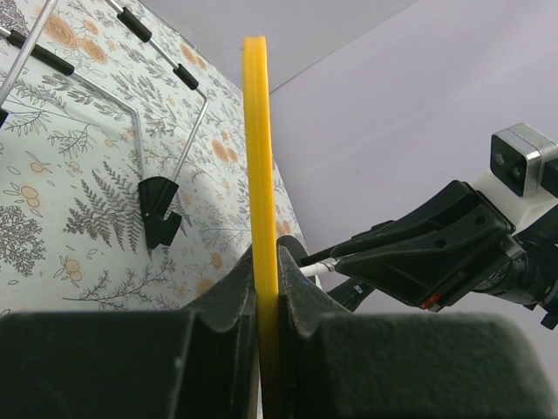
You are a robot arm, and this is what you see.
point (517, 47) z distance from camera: 25.0 in.
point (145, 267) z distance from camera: 12.0 in.
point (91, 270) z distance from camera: 10.1 in.
